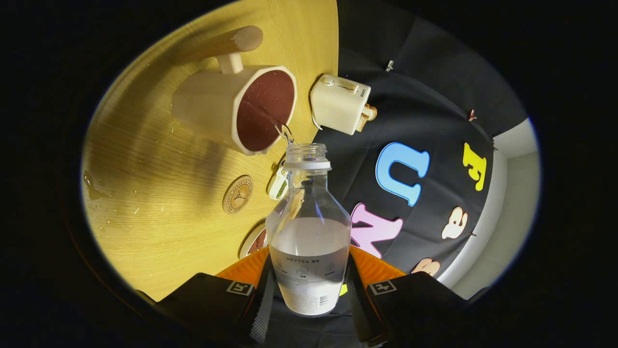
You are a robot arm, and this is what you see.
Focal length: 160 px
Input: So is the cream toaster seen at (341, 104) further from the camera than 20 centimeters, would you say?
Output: Yes
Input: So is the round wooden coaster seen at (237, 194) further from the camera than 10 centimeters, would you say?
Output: Yes
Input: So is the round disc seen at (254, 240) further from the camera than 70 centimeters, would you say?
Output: No
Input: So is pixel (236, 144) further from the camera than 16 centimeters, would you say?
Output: No
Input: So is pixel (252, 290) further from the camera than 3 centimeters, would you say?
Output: Yes
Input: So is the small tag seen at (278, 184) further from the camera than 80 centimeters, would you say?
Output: No
